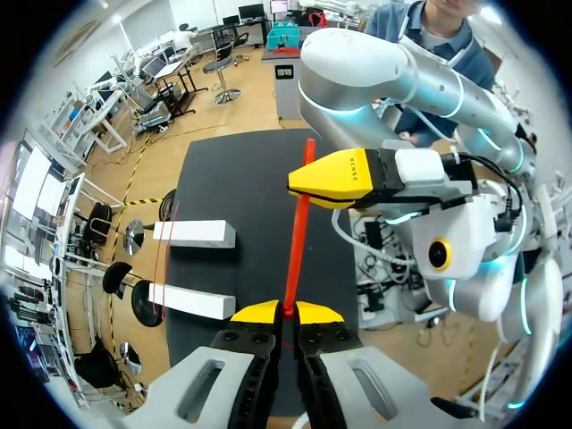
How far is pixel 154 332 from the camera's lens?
112.8 cm

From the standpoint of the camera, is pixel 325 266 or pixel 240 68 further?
pixel 240 68

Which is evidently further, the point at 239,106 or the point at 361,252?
the point at 239,106

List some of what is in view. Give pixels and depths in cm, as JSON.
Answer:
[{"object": "black tabletop", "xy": [242, 179], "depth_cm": 70.8}]

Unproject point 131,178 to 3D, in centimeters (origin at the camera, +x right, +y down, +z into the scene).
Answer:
(-199.3, -53.9, 171.5)

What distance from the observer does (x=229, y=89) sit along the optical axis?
210.1 cm

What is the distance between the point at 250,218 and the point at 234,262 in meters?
0.162

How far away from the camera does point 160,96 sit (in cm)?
161.8

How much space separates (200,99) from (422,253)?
3087mm

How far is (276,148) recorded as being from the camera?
754 mm

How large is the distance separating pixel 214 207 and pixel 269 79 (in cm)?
258.7

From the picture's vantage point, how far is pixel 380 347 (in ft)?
3.588

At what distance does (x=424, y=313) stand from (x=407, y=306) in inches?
5.50

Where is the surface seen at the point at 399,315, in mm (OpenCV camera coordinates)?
(762, 654, 1038)

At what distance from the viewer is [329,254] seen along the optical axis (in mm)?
607

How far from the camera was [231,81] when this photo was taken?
228.1cm

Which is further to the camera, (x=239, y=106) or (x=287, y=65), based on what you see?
(x=239, y=106)

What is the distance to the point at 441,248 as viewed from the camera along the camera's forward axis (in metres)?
0.117
